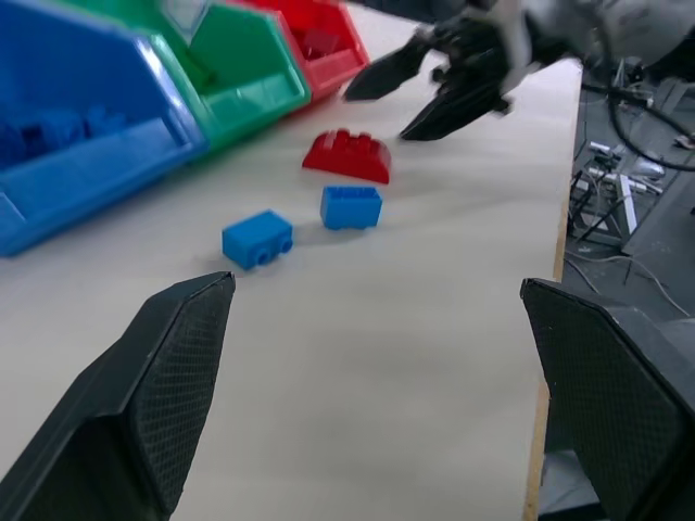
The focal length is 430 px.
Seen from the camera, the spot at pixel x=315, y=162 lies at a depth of twenty-nine centimetres.
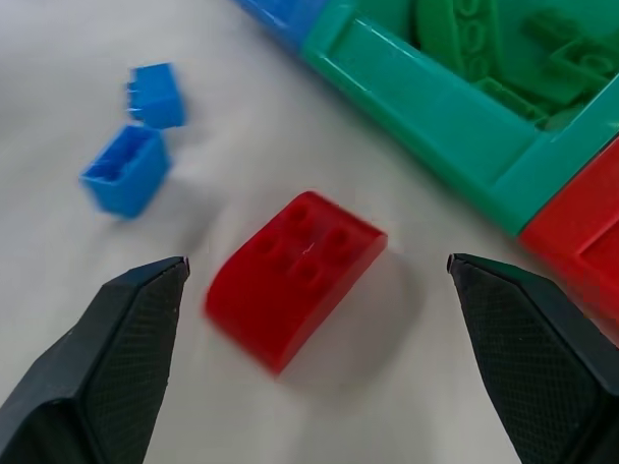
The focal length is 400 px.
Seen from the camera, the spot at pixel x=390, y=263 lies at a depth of fifteen centimetres.
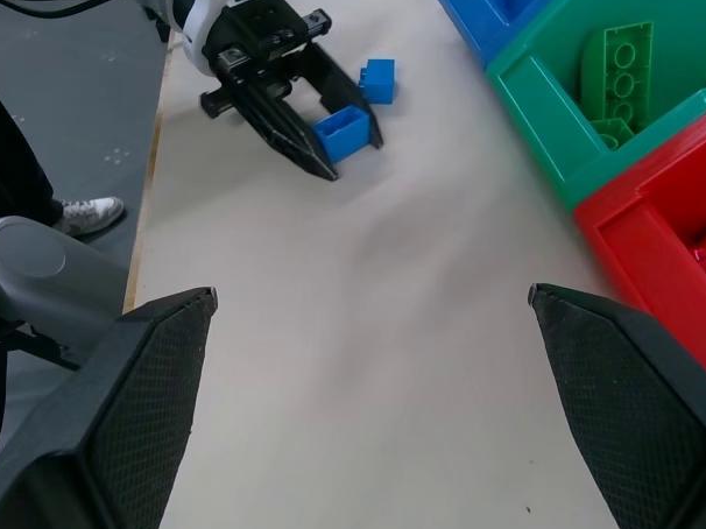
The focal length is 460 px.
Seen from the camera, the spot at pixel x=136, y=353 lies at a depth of seven centimetres.
